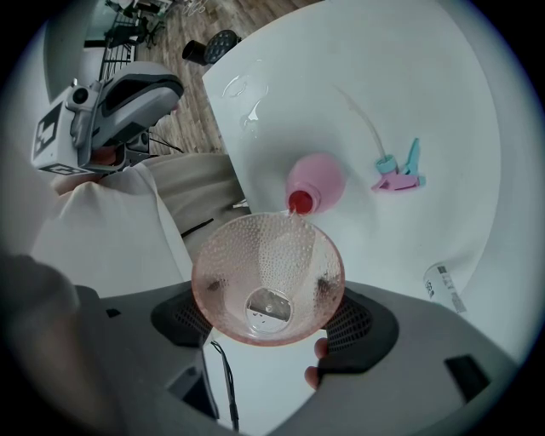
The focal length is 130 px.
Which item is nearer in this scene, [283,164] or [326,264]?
[326,264]

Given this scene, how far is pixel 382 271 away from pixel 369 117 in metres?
0.315

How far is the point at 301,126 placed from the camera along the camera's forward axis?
0.198m

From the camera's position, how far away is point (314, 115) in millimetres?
180

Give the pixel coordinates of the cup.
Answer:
[267,277]

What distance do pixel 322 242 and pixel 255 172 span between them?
0.803ft

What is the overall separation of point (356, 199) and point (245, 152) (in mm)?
244

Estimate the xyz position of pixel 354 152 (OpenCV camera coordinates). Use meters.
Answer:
(0.139, -0.106, 0.179)

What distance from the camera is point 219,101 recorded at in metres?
0.232

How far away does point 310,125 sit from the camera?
0.191 meters

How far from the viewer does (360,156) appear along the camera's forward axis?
0.176 meters

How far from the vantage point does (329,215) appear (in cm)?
24.6

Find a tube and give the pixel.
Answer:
(442, 286)

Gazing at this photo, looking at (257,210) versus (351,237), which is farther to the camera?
(257,210)

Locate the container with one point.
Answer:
[315, 184]

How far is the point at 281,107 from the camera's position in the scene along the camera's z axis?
19.5cm

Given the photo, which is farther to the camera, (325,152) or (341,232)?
(341,232)

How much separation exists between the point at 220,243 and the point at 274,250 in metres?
0.034

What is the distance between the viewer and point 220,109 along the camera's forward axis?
240 millimetres

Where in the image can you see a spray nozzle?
[398,173]

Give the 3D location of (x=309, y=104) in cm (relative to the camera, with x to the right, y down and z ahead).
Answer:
(6.6, -19.1, 17.4)

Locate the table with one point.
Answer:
(410, 93)
